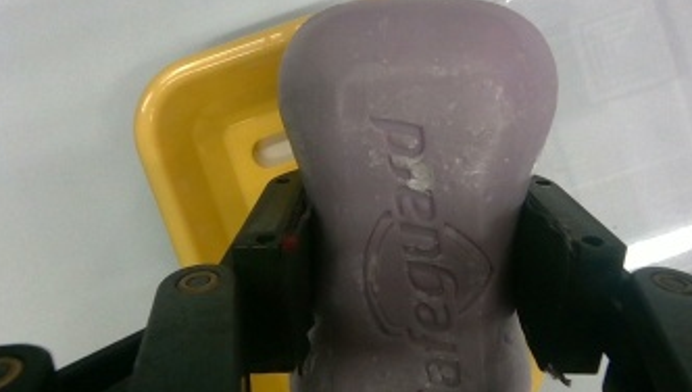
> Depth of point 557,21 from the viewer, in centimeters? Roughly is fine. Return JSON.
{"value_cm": 15}
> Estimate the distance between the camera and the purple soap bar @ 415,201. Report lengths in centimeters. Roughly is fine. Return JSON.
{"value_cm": 7}
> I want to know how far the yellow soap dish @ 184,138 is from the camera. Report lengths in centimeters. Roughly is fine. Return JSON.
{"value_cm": 14}
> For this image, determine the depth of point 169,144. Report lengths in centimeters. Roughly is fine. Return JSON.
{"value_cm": 13}
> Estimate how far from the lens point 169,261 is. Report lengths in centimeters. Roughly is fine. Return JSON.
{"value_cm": 17}
